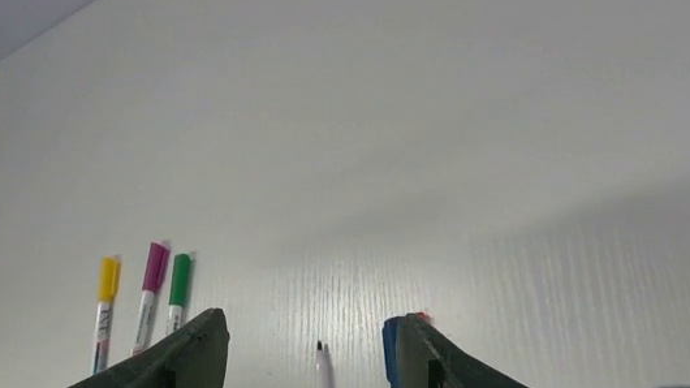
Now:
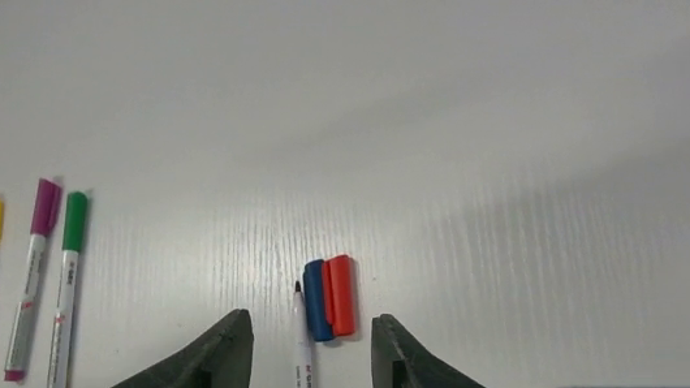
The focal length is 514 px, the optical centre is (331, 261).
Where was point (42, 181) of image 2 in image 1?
[153, 245]
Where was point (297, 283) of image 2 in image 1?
[377, 337]
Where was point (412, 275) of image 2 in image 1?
[483, 332]
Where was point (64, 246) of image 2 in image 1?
[170, 301]
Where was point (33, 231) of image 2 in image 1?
[144, 288]
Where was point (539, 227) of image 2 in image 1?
[605, 287]
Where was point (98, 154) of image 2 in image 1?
[201, 221]
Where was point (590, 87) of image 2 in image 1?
[650, 157]
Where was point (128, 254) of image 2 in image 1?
[225, 309]
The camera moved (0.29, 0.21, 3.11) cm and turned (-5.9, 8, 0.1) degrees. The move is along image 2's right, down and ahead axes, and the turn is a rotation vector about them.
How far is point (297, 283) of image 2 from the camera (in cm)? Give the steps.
In image 1: (377, 337)
Lens distortion: small
Corrected for the turn = (377, 337) rotated by (5.9, -8, -0.1) degrees = (305, 283)
Parallax in x = 305 − 297 = 8 px, too small to triangulate
Depth by eye ≈ 27.7 cm
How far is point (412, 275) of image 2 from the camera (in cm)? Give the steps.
In image 1: (483, 332)
Lens distortion: small
Corrected for the turn = (483, 332) rotated by (5.9, -8, -0.1) degrees = (407, 277)
Parallax in x = 407 − 412 = -5 px, too small to triangulate
Depth by eye ≈ 25.6 cm
